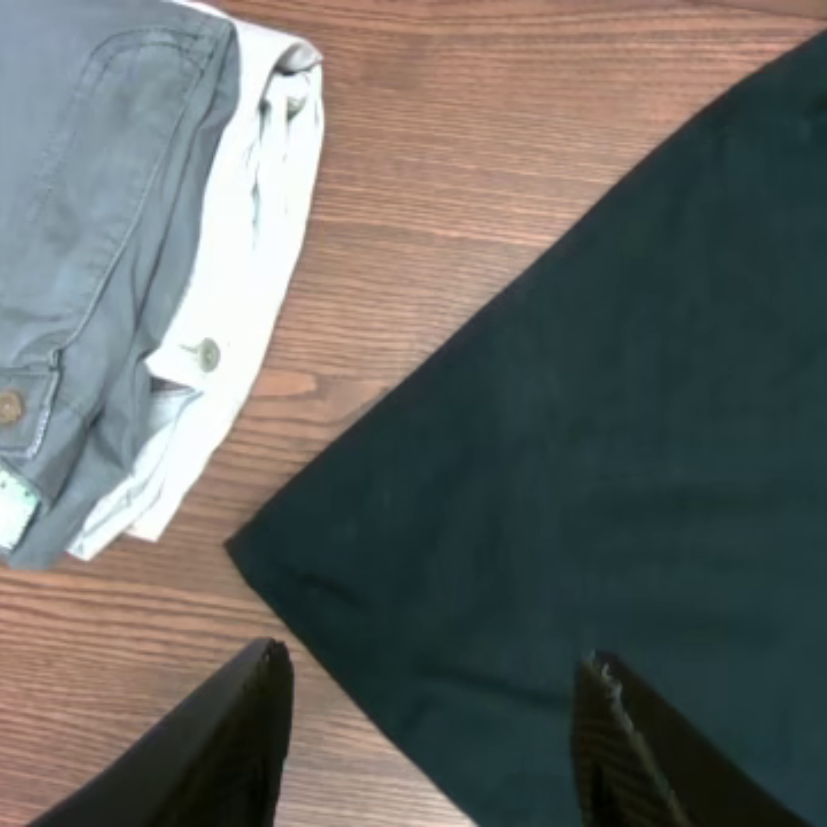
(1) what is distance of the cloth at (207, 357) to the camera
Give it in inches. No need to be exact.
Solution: It's 15 in away.
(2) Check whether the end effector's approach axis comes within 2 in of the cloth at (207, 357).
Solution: No.
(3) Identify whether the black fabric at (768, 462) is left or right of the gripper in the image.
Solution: For the black fabric at (768, 462), it's right.
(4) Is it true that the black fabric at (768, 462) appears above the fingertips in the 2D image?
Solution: Yes.
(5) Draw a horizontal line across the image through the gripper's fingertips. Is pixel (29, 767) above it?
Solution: No.
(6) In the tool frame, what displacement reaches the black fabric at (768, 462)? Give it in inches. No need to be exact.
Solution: Move the gripper 7 in right, 5 in down and 11 in forward.
